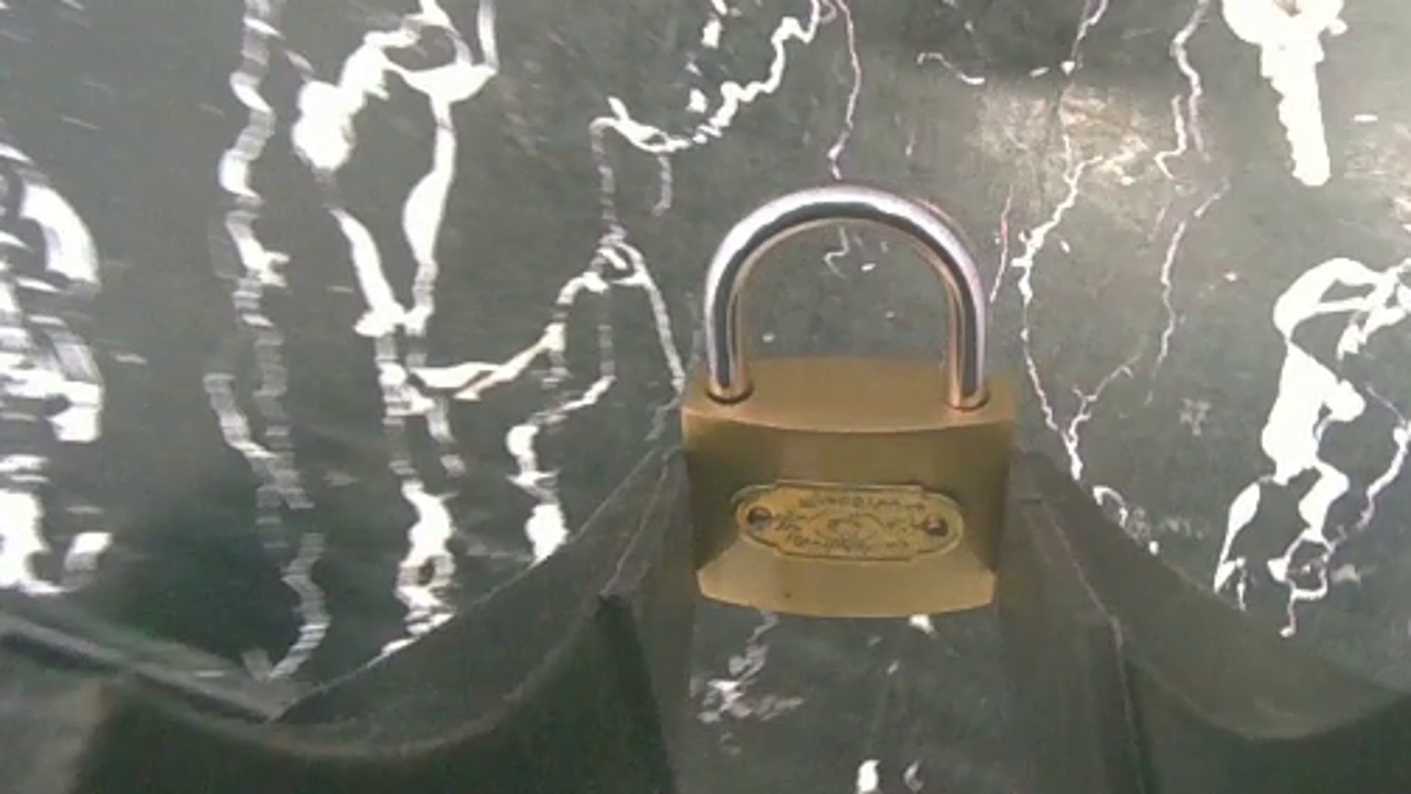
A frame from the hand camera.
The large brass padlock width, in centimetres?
About 3.7 centimeters
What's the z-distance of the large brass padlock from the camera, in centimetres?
About 13.4 centimeters
